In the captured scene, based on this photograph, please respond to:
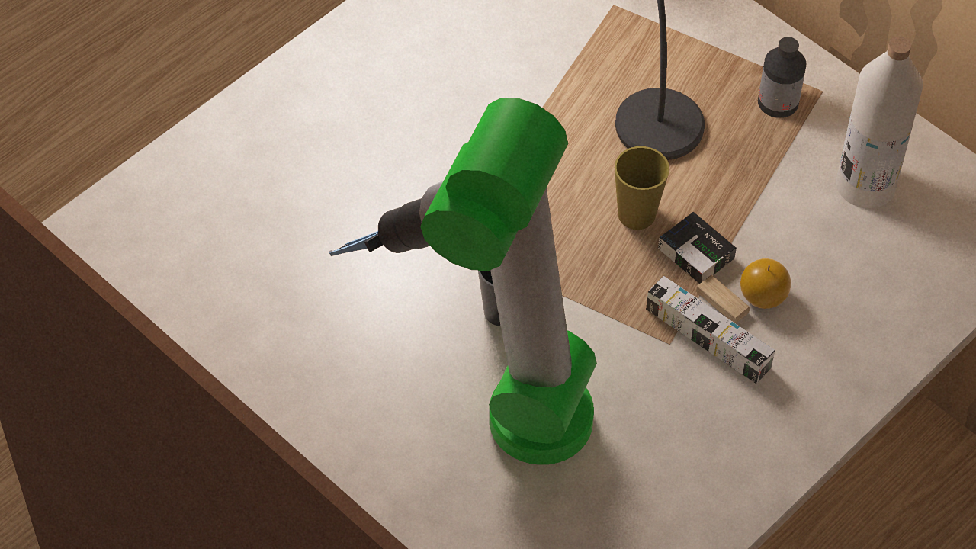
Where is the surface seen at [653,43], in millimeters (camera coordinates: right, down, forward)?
(254, -355, 3479)

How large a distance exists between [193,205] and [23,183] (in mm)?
1153

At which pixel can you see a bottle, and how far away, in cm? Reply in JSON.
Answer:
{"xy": [880, 127], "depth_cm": 315.3}

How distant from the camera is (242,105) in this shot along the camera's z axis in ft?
11.150

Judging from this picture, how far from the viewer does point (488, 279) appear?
10.352ft

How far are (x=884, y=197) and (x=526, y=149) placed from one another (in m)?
0.858

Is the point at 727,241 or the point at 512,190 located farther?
the point at 727,241

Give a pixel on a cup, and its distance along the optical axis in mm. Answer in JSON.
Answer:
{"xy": [640, 185], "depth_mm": 3277}

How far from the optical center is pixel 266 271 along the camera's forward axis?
3224 mm

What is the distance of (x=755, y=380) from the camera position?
312.0 cm

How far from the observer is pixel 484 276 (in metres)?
3.141

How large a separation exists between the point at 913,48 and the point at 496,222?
44.45 inches

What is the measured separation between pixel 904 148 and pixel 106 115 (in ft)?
5.972

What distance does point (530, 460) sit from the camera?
3.035 metres

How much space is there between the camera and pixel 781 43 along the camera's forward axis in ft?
10.854

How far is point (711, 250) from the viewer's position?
3.219 metres

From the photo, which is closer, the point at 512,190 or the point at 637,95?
the point at 512,190

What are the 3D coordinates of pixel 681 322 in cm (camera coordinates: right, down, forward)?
(26.8, 6.7, 315.2)

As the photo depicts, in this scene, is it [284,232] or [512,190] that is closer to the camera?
[512,190]
